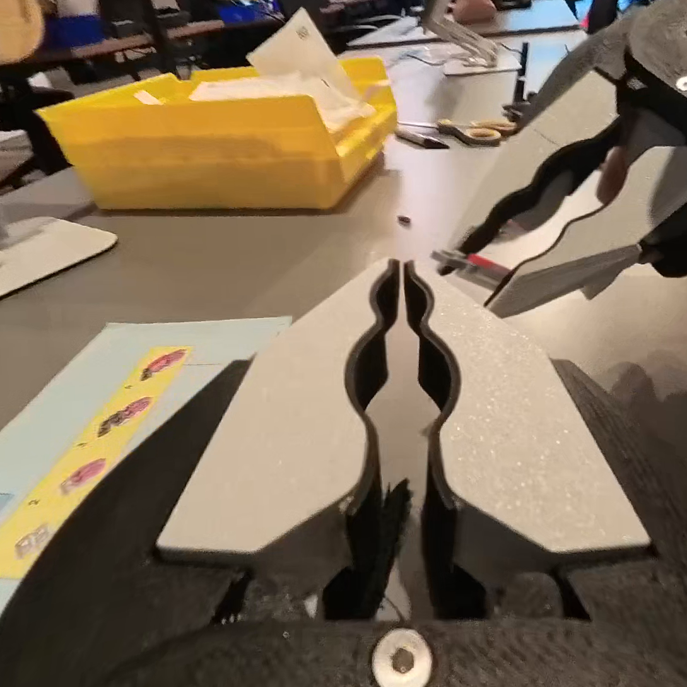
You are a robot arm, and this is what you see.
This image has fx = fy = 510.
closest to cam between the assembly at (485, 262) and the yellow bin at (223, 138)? assembly
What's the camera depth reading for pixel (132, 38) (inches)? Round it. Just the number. 90
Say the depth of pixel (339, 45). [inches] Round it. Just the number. 84
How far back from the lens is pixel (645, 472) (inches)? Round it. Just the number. 3
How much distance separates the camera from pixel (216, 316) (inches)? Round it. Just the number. 14
